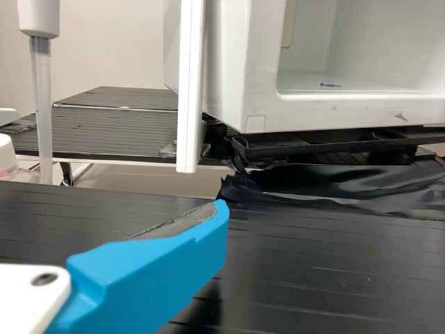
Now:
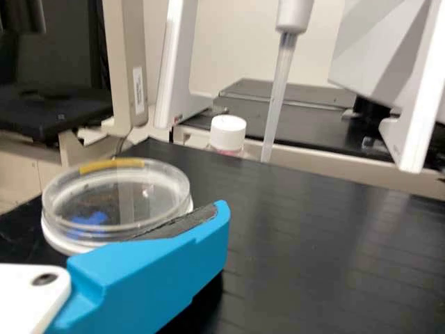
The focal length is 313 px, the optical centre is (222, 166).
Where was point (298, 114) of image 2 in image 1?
[128, 121]
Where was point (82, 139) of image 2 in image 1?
out of view
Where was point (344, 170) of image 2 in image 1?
[145, 177]
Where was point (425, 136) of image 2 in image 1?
[186, 137]
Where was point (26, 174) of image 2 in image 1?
out of view
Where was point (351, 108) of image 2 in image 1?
hidden
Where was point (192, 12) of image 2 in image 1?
out of view
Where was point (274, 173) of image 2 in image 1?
[30, 194]
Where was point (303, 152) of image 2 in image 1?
[102, 163]
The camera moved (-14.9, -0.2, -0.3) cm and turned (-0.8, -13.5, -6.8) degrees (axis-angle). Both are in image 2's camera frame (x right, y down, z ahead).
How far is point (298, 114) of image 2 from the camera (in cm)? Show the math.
In image 1: (128, 121)
Lens distortion: small
With the camera's turn undone = (128, 121) rotated by (0.8, 13.5, 6.8) degrees = (210, 112)
Parallax in x = 210 - 298 = -88 px
Pixels from centre = 210 - 222 = -12 px
Depth = (focal length × move right - pixels from centre × move ahead) / parallax = (313 × (-14.9) - (-12) × (-0.3)) / (-88) = (-4663.7 - 3.6) / (-88) = -4667.3 / (-88) = 53.0 cm
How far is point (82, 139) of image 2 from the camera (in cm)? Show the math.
In image 1: out of view, so can't triangulate
Estimated depth ≈ 37.6 cm
